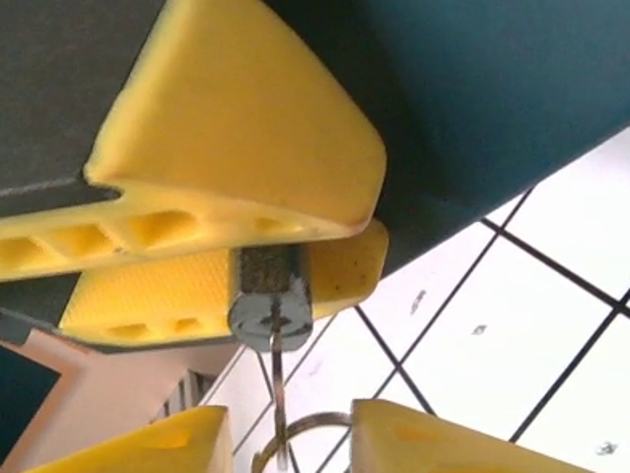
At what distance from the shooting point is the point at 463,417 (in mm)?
326

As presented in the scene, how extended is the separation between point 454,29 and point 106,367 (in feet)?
2.119

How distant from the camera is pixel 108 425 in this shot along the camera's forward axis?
0.678m

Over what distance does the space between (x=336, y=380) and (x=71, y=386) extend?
349mm

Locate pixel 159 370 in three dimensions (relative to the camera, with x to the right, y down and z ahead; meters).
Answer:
(-0.165, 0.142, 0.674)

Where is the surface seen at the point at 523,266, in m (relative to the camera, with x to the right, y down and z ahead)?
(0.110, 0.015, 0.344)

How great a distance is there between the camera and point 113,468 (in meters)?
0.072

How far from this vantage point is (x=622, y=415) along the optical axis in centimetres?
25.8

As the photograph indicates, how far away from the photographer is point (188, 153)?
73 mm

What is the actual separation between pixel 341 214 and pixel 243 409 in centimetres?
46.8

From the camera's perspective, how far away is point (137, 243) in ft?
0.280

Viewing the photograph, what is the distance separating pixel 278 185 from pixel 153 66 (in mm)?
21

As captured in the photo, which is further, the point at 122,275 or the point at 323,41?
the point at 122,275

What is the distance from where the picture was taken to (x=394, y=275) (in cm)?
44.2

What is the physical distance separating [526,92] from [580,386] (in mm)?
238

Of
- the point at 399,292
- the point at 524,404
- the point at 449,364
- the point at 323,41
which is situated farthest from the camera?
the point at 399,292

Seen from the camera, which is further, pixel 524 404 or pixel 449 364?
pixel 449 364

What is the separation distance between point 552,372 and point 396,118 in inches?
9.28

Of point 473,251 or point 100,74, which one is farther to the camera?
point 473,251

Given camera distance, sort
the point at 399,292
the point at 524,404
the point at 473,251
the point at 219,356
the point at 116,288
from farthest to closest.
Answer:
the point at 219,356, the point at 399,292, the point at 473,251, the point at 524,404, the point at 116,288

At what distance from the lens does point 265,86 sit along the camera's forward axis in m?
0.080

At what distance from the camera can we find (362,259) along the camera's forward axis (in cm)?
11.3

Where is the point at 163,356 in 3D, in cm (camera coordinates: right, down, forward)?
(-16.1, 12.6, 67.0)
